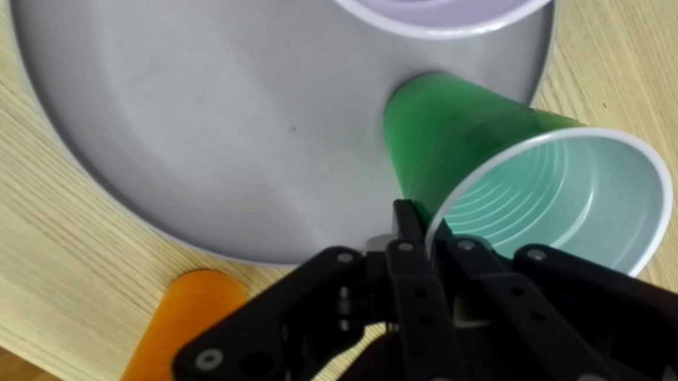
Find the distance between pixel x=453, y=226 and the camera. Answer in cm. No need to be exact. Answer in a sentence. The range from the camera to pixel x=453, y=226 is 21 cm.
Give the depth of pixel x=293, y=205 relative to the camera. Answer in cm. No need to be exact. Answer in a sentence. The distance from the camera to pixel x=293, y=205 comes out to 27 cm.
Identify the one closer to the camera: the green cup near x=448, y=141 or pixel x=18, y=336. Answer in a sentence. Out of the green cup near x=448, y=141 and pixel x=18, y=336, closest to the camera is the green cup near x=448, y=141.
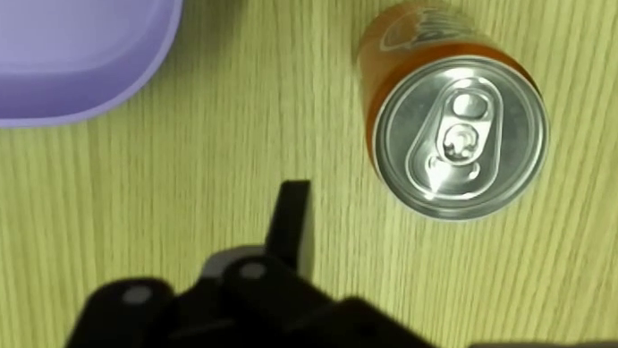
Find the distance between the can near x=460, y=139 and the camera. Answer in cm. No need to be exact. Answer in a sentence. The range from the camera to the can near x=460, y=139 is 19 cm.
Give the depth of pixel x=114, y=43 relative to the camera. Answer in cm. No need to be exact. Answer in a sentence. The distance from the camera to pixel x=114, y=43 comes out to 29 cm.
Identify the one closer to the camera: pixel x=608, y=86 or pixel x=404, y=70. Answer in a sentence. Out of pixel x=608, y=86 and pixel x=404, y=70, closest to the camera is pixel x=404, y=70.
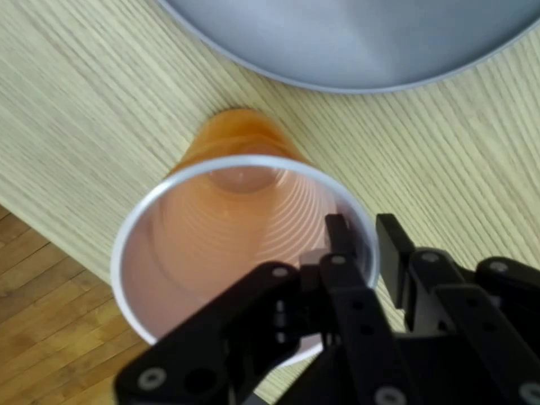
Find the distance between the orange plastic cup near x=234, y=235 and the camera. Answer in cm. No need to be exact. Answer in a sentence. The range from the camera to the orange plastic cup near x=234, y=235 is 23 cm.
Give the depth of pixel x=125, y=117 relative to the camera. Answer in cm. No need to be exact. Answer in a sentence. The distance from the camera to pixel x=125, y=117 comes out to 24 cm.
Identify the one closer to the camera: pixel x=1, y=54 or pixel x=253, y=379. Answer in a sentence. Out of pixel x=1, y=54 and pixel x=253, y=379, closest to the camera is pixel x=253, y=379.
